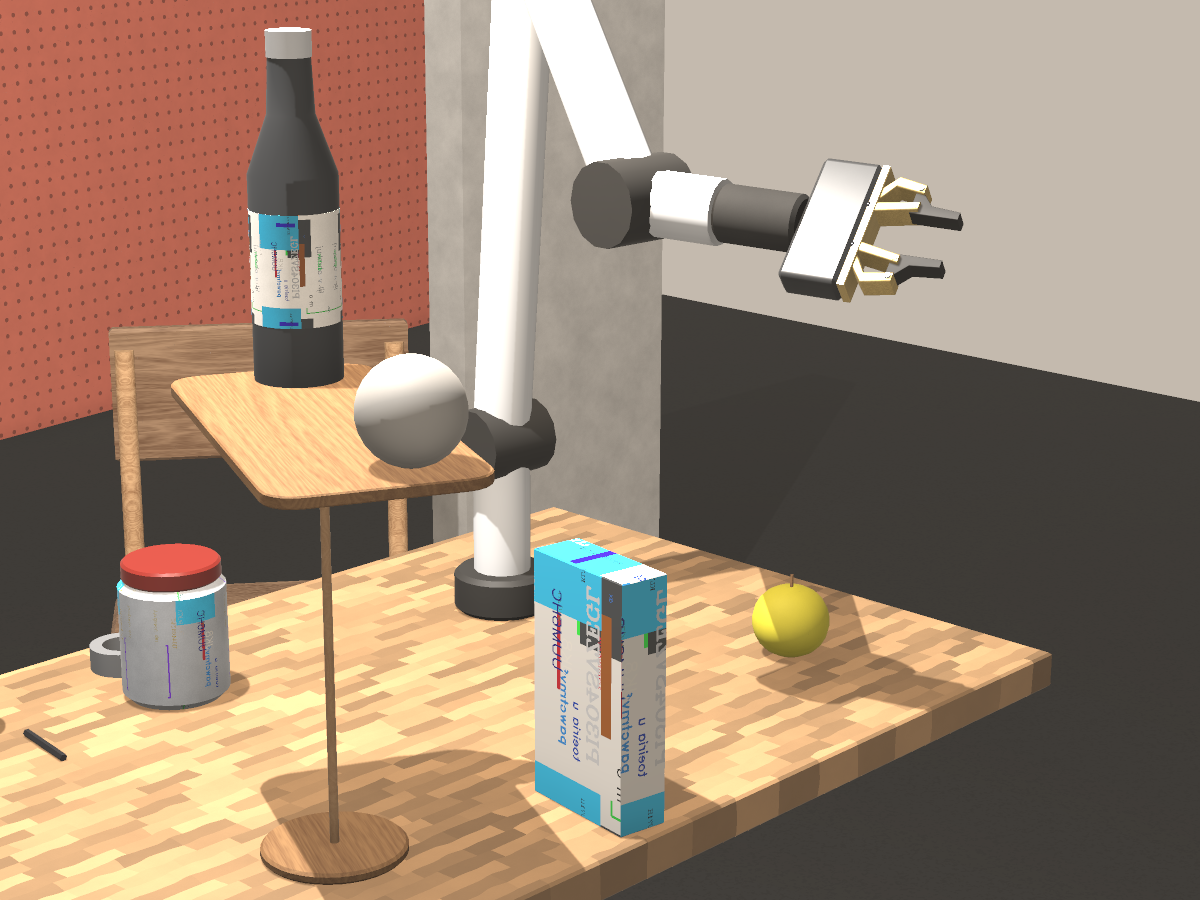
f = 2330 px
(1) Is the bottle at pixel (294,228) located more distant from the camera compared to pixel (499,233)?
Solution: no
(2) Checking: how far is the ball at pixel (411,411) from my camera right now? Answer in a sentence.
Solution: The distance between the lens and the ball at pixel (411,411) is 4.3 feet.
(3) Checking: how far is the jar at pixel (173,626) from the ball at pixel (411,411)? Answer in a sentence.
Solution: The estimated distance from the ball at pixel (411,411) to the jar at pixel (173,626) is 1.6 feet.
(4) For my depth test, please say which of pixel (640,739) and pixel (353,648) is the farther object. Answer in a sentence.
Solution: Between pixel (640,739) and pixel (353,648), the greater distance from the camera belongs to pixel (353,648).
